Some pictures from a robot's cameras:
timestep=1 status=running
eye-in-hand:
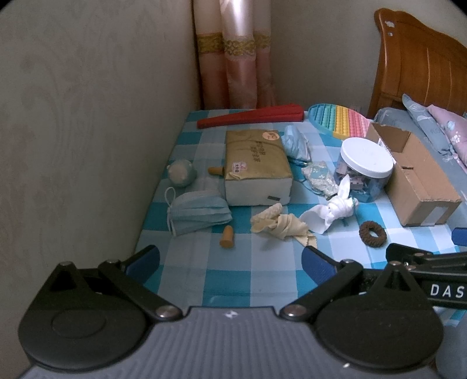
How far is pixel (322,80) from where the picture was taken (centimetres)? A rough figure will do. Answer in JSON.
{"result_cm": 105}
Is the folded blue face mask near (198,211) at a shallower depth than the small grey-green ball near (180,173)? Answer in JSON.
{"result": true}
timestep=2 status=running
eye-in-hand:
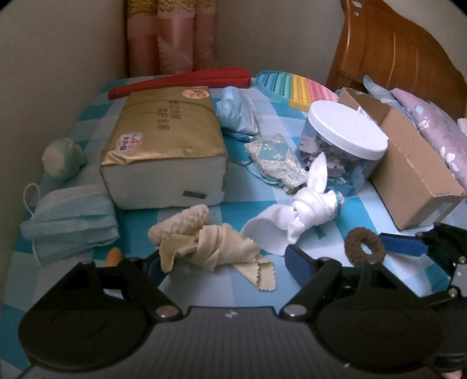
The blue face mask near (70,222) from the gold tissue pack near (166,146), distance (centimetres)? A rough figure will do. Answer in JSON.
{"result_cm": 9}
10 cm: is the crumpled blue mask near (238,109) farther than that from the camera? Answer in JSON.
{"result": true}
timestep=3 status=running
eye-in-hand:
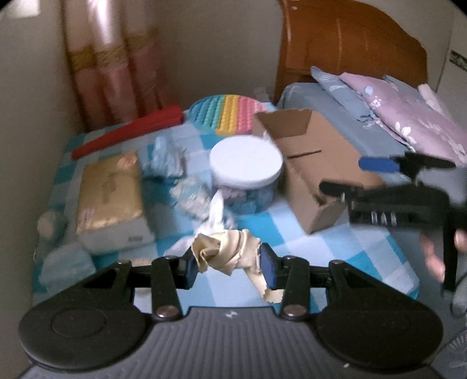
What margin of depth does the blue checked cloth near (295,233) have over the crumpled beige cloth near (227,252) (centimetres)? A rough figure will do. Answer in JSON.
{"result_cm": 15}
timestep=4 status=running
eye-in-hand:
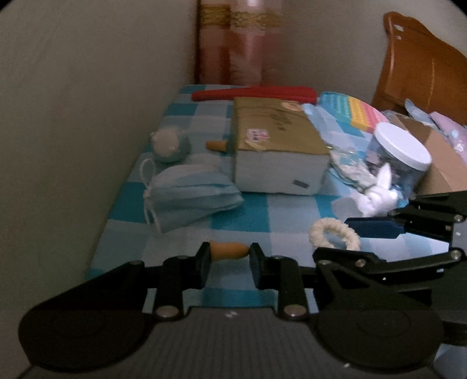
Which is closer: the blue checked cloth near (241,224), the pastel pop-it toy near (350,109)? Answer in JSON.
{"result": "blue checked cloth"}
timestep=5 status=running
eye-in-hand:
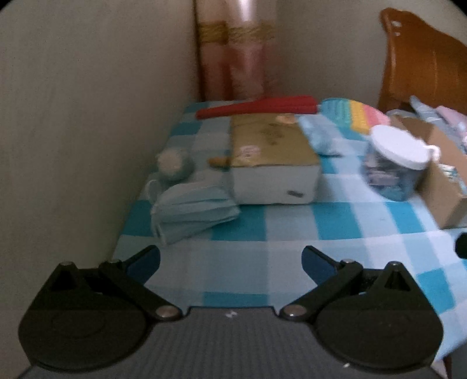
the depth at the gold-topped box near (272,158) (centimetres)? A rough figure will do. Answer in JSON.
{"result_cm": 21}
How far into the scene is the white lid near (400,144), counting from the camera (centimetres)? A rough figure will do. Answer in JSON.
{"result_cm": 22}
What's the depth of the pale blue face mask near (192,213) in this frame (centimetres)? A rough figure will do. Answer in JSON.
{"result_cm": 20}
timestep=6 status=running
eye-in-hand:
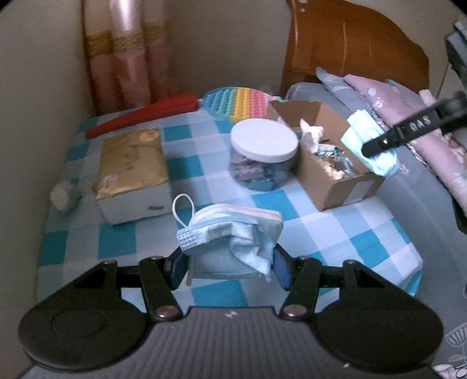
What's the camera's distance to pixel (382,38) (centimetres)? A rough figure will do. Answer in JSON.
{"result_cm": 93}
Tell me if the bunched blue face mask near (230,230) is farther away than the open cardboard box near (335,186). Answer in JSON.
{"result": false}
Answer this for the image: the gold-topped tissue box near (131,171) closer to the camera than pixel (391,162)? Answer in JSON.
{"result": false}
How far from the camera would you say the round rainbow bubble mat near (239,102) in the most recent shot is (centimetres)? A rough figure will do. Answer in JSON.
{"result_cm": 51}
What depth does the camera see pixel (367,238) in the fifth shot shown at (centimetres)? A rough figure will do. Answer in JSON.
{"result_cm": 20}
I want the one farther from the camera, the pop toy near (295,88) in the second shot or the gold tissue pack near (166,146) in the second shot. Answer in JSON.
{"result": "pop toy"}
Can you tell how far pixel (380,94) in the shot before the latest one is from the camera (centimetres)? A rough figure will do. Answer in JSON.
{"result_cm": 92}
